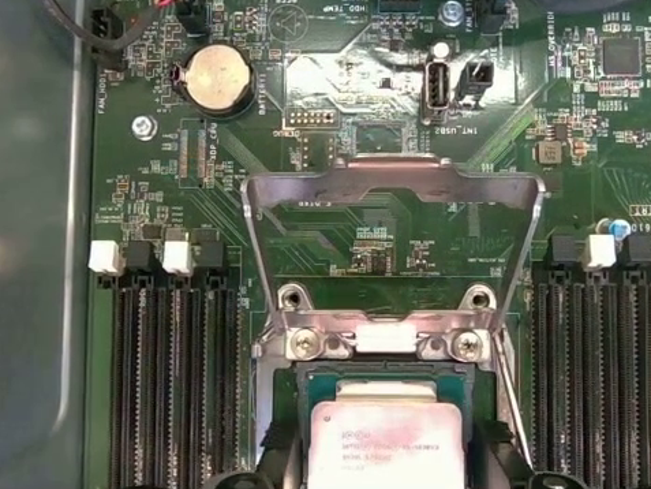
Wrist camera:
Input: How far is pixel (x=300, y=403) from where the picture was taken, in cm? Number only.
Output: 15.7
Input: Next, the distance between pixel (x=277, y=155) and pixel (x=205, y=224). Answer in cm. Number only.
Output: 3.0
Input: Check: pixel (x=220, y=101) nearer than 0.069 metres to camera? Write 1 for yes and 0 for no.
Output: 0
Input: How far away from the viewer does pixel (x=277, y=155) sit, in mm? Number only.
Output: 165
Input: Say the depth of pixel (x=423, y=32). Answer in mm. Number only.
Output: 163
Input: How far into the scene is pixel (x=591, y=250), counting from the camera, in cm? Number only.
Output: 13.9
